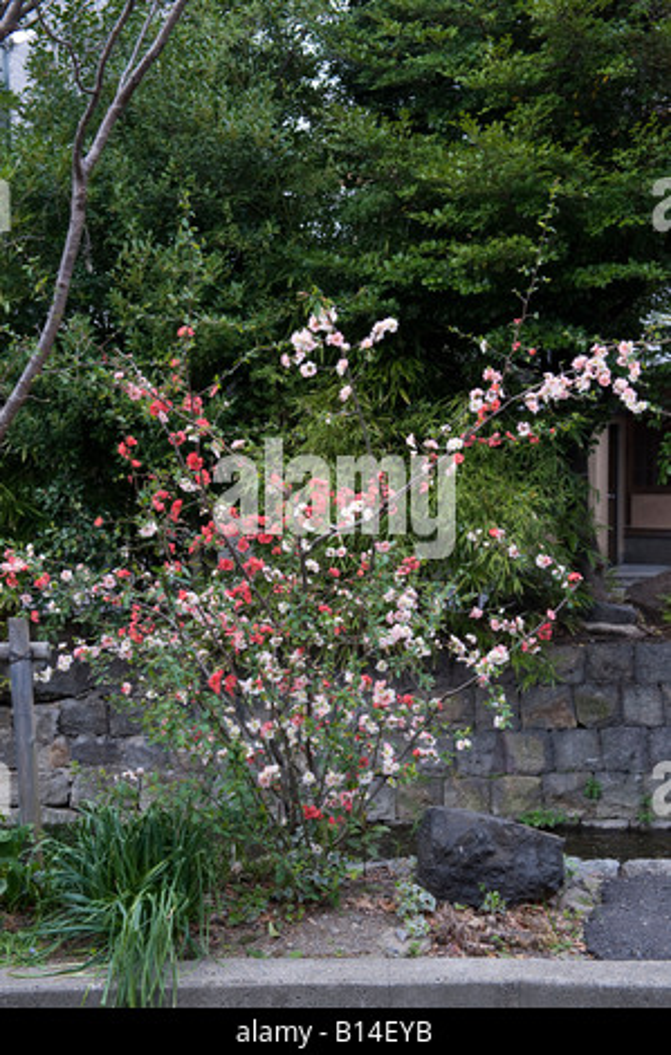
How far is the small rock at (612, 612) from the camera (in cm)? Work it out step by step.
Endpoints: (588, 611), (639, 616)
Actual size ≈ 31.9 cm
Size in pixels = √((639 − 588)² + (616 − 611)²) = 51 px
Focal length ≈ 1040 px
Distance = focal length × actual size / size in pixels = 1040 × 31.9 / 51 = 650.5 cm
